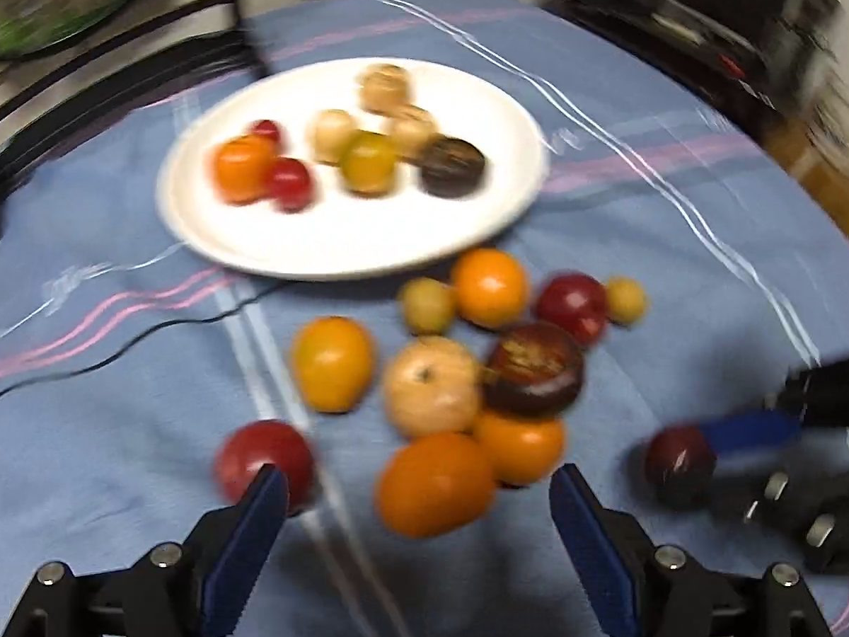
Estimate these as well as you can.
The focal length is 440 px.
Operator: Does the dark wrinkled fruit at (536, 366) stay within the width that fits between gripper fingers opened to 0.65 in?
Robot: No.
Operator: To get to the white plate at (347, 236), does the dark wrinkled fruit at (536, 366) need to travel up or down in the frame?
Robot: Up.
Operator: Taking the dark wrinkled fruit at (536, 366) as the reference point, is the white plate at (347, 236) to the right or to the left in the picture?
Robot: Left.
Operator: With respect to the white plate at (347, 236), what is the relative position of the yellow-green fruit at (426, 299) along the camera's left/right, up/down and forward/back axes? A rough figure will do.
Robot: Right: 2 in / down: 2 in / back: 2 in.
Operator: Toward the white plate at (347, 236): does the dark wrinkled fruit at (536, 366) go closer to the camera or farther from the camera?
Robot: Farther.
